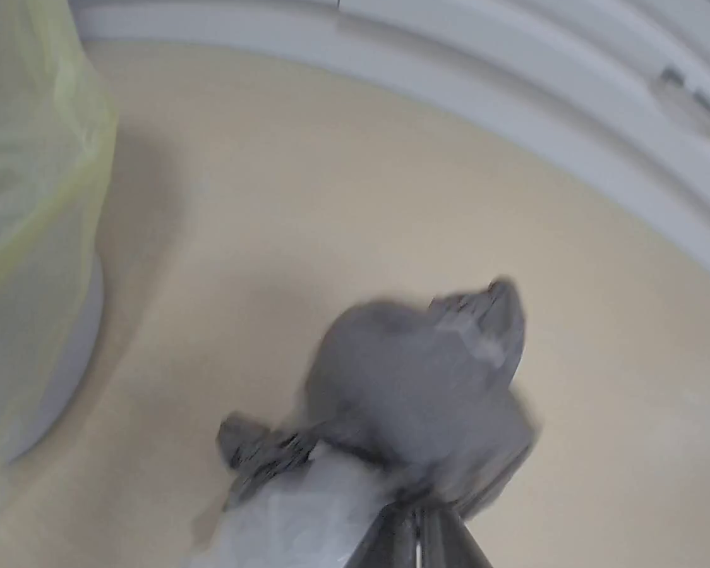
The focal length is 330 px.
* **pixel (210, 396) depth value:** 17.6 cm.
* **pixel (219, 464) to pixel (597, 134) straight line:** 47.4 cm.
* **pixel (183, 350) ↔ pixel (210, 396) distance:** 3.4 cm.
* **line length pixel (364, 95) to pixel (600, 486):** 45.0 cm.
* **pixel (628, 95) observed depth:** 25.6 cm.
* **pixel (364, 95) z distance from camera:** 37.3 cm.
